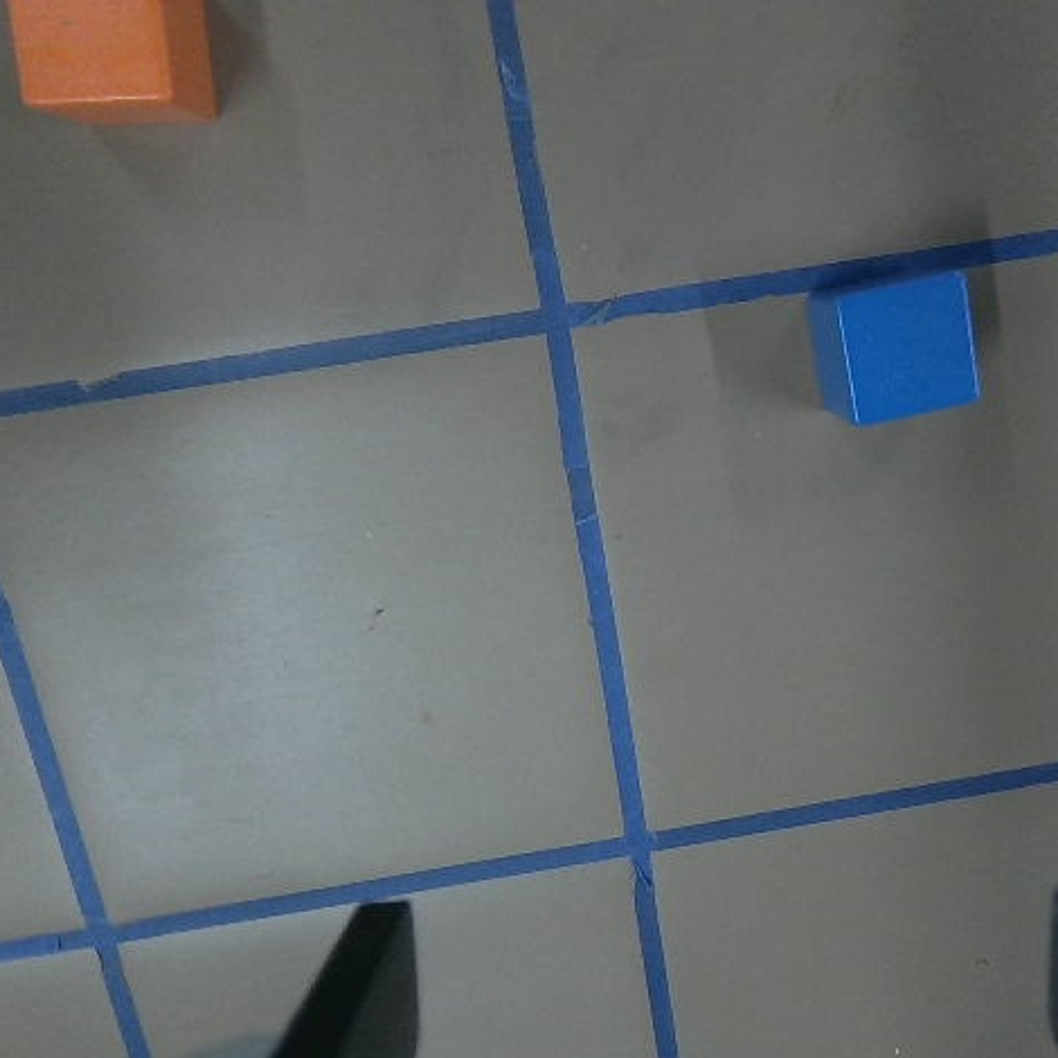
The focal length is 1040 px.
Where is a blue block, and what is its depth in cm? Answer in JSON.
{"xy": [897, 338], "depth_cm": 38.2}
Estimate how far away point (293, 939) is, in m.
0.47
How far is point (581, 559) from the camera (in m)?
0.44
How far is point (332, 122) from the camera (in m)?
0.40
